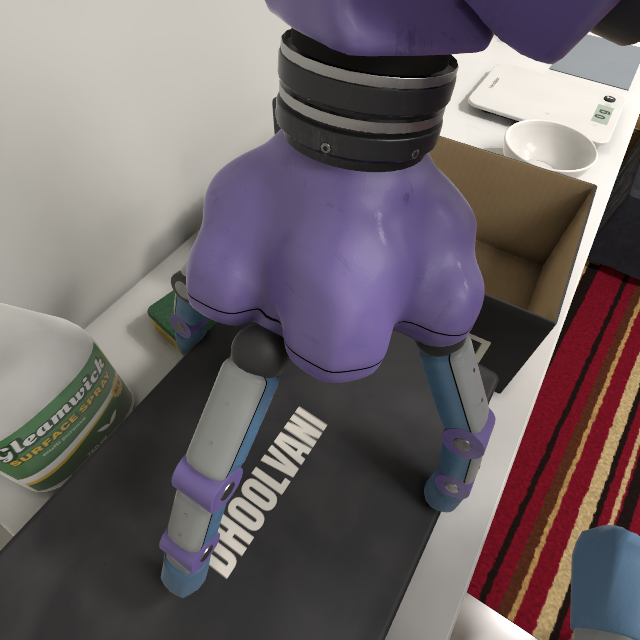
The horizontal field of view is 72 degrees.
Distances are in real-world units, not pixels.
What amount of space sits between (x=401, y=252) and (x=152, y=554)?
217mm

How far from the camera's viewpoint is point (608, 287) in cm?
155.8

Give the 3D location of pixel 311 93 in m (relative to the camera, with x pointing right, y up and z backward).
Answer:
(-0.003, 0.068, -0.132)

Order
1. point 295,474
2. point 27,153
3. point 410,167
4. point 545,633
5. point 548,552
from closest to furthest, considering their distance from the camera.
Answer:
point 410,167, point 295,474, point 27,153, point 545,633, point 548,552

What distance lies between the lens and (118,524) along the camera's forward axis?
24.9 centimetres

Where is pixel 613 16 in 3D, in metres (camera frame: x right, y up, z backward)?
(0.073, 0.076, -0.109)

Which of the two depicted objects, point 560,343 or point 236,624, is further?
point 560,343

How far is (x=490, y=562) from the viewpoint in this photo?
103.8cm

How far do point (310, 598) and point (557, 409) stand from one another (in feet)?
4.111

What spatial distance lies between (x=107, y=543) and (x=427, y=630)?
0.224 meters

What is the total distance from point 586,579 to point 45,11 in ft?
1.362

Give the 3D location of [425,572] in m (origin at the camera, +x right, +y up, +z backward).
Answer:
(0.079, -0.189, -0.327)

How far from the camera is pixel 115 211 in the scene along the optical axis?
16.52 inches

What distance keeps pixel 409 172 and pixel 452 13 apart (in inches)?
1.81

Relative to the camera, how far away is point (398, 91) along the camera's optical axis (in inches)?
4.97

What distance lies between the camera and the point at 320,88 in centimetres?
12.9

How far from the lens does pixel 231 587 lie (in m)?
0.239

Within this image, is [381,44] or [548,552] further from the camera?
[548,552]

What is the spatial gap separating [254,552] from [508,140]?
0.602 meters

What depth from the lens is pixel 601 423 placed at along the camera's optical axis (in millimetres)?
1253

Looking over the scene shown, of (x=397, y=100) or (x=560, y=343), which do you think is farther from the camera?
(x=560, y=343)

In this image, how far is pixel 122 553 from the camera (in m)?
0.242

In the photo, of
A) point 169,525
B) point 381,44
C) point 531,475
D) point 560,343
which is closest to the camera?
point 381,44
